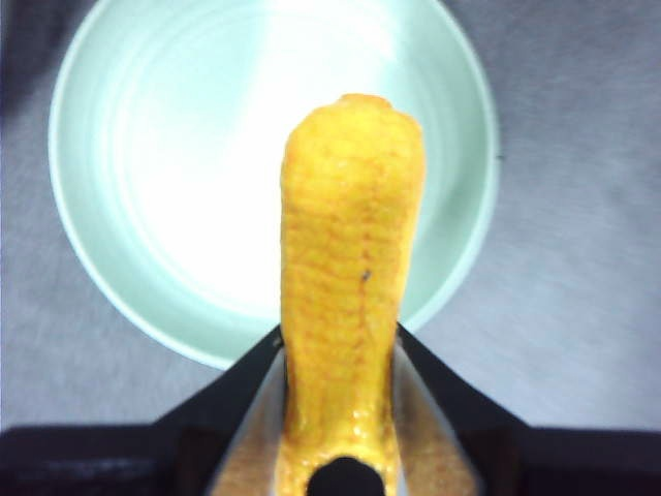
Q1. Tell me the distance between the camera and the point at column 381, row 367.
(1) 4.4 in (2) 0.6 in (3) 2.2 in (4) 1.1 in
A1. 1

Q2. How much extra distance from the camera does the point at column 618, row 307 have compared with the point at column 153, row 297?
(1) 0.6 in (2) 0.9 in (3) 1.4 in
A2. 3

Q3. Checking: how far is the point at column 629, row 186 from my camera right now?
(1) 9.9 in (2) 19.5 in (3) 5.1 in
A3. 1

Q4. Tell me how far into the scene the point at column 385, row 93 sits, measured from the camera.
(1) 9.0 in (2) 5.4 in (3) 3.2 in
A4. 1

Q5. Is the point at column 260, row 239 less than 20 in out from the lens?
(1) No (2) Yes
A5. 2

Q6. Looking at this photo, what's the depth of the point at column 433, row 210?
(1) 9.5 in (2) 4.4 in
A6. 1

Q7. If I drew a straight line from the point at column 153, row 297 to the point at column 385, row 93, how long would it be?
(1) 30.9 in (2) 17.9 in (3) 10.4 in (4) 6.0 in
A7. 4

